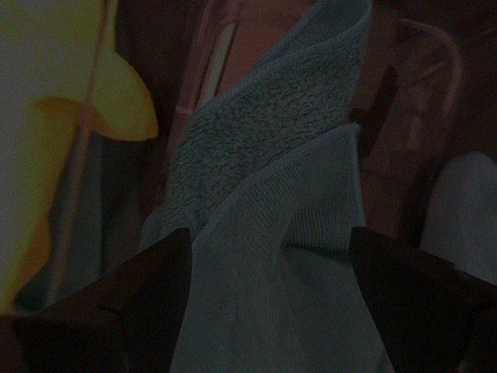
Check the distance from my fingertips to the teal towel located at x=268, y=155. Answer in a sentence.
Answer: That's about 7 cm.
